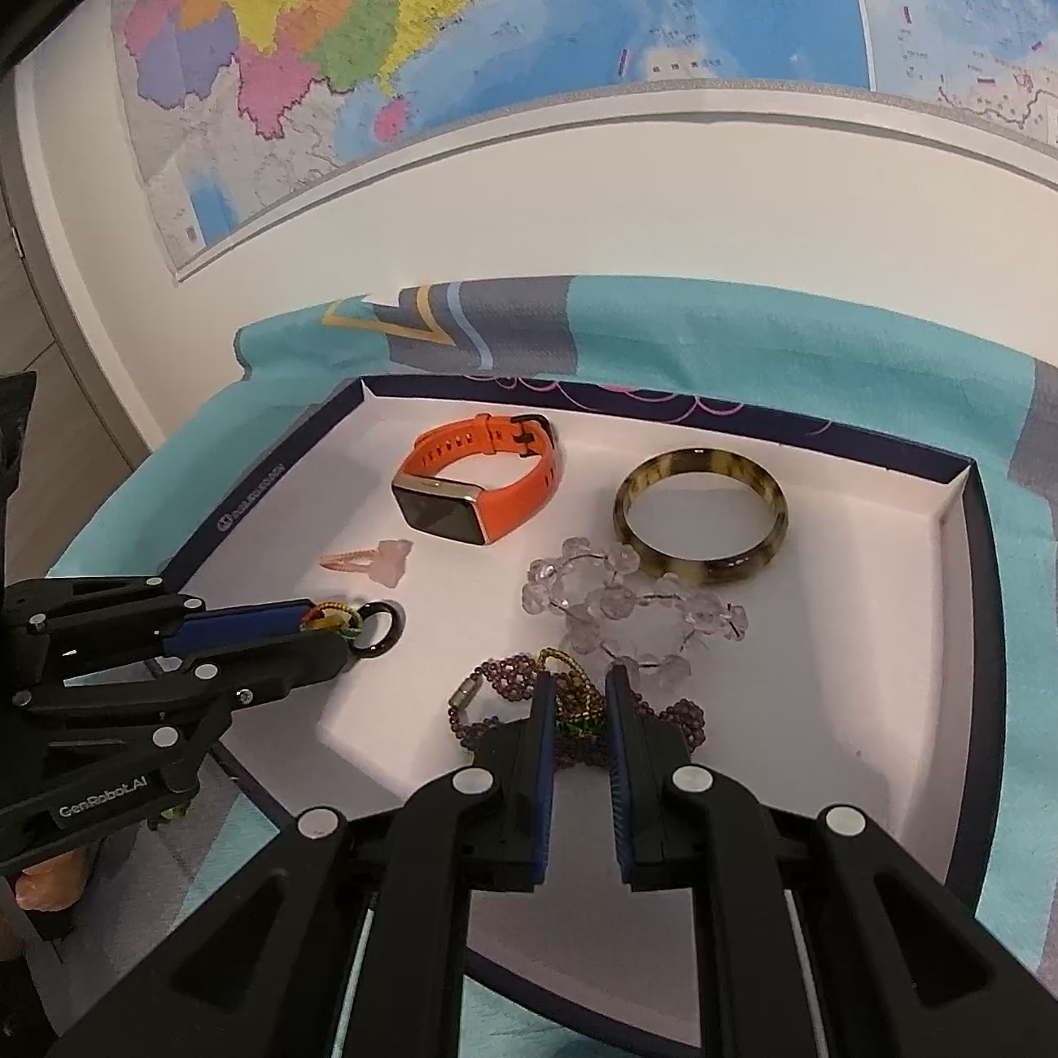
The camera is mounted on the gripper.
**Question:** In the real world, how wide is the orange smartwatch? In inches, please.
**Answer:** 2.5 in

